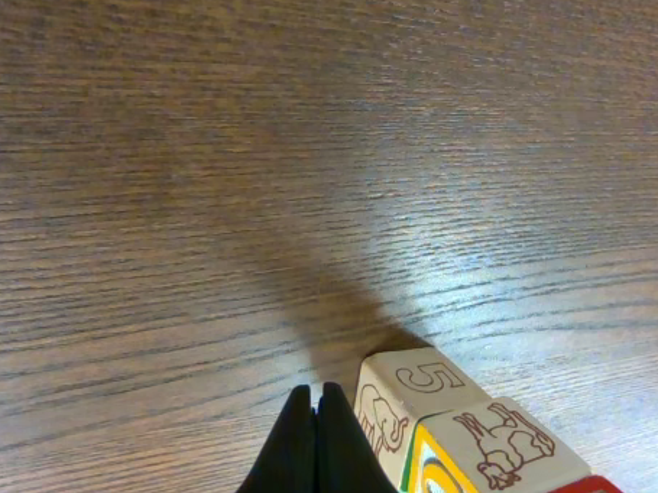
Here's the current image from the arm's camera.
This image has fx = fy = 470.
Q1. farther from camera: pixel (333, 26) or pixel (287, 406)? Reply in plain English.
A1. Between pixel (333, 26) and pixel (287, 406), the greater distance from the camera belongs to pixel (333, 26).

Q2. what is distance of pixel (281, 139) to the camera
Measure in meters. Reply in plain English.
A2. From the lens, pixel (281, 139) is about 0.116 m away.

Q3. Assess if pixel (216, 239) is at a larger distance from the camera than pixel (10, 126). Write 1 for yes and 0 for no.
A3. 1

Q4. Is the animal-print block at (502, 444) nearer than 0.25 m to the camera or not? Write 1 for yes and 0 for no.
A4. 1

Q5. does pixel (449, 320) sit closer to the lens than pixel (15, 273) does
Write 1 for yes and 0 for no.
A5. 0

